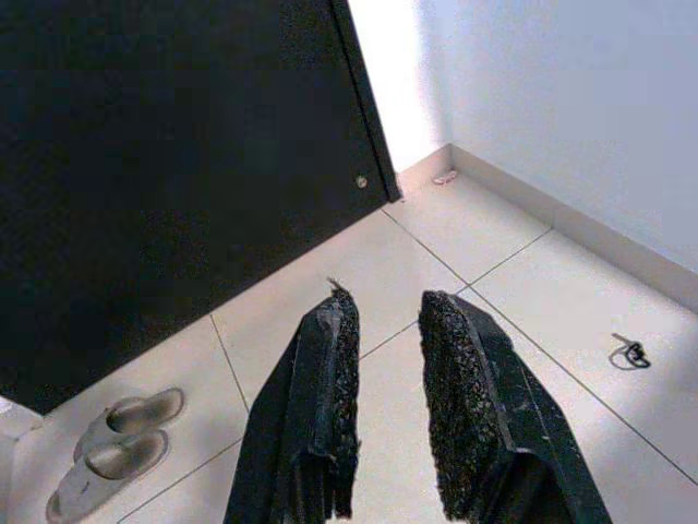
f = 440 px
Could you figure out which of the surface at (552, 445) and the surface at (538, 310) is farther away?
the surface at (538, 310)
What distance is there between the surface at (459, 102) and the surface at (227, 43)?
59.6 cm
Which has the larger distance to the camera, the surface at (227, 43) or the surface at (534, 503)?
the surface at (227, 43)
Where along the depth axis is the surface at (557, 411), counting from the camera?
7.5 cm
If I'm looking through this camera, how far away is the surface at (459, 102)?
115.0 cm
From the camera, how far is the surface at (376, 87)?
109.9 cm
